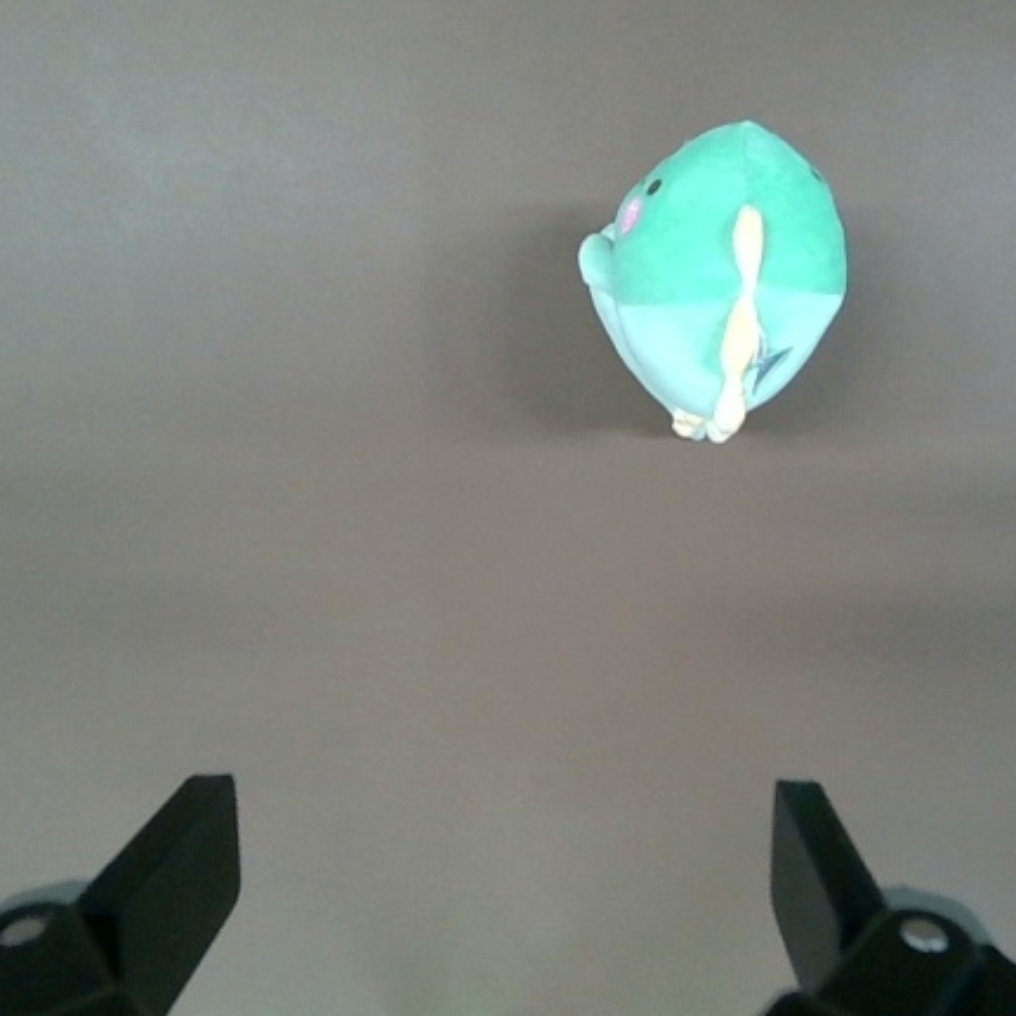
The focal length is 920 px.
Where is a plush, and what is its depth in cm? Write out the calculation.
Position in the image: (717, 267)
Opposite edges: (639, 185), (803, 364)
Size in the image = sqrt((803 - 639)^2 + (364 - 185)^2) = 243 px
Physical size ≈ 10.5 cm
Distance from the camera = focal length * physical size / size in the image = 920 * 10.5 / 243 = 39.8 cm
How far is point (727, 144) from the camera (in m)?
0.38
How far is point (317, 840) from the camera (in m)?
0.63
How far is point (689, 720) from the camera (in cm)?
60.5
